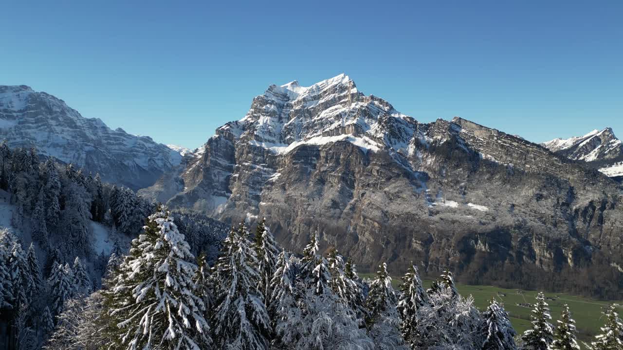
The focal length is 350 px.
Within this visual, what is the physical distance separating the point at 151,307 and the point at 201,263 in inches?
275

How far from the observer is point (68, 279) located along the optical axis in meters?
51.1

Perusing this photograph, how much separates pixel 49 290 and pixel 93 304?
27049mm

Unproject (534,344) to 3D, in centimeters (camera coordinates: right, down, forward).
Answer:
(2650, 2025, 4184)

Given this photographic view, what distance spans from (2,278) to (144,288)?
4125 cm

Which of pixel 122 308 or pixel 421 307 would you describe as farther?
pixel 421 307

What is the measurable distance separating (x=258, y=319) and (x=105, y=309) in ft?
32.1

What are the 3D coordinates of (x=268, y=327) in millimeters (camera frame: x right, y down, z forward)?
(-3013, 10673, 24594)

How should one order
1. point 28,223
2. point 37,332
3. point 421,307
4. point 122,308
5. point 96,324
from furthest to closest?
point 28,223, point 37,332, point 421,307, point 96,324, point 122,308

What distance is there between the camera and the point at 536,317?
42.3 m

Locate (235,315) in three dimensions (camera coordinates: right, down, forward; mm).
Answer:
(-5227, 9697, 24281)

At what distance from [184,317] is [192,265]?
8.74ft

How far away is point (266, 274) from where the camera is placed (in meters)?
30.2

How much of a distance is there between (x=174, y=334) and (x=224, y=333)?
6814 millimetres

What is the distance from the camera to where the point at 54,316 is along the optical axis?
4856 cm

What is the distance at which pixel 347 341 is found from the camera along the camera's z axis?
861 inches

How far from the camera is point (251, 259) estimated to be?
27797 millimetres

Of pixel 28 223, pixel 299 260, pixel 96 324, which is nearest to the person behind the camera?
pixel 96 324

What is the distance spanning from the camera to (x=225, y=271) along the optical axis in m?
25.8

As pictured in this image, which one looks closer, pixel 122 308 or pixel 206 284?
pixel 122 308

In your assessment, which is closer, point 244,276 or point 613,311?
point 244,276

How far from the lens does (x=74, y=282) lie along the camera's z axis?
54.9 metres

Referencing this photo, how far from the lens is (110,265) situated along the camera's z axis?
58.8m
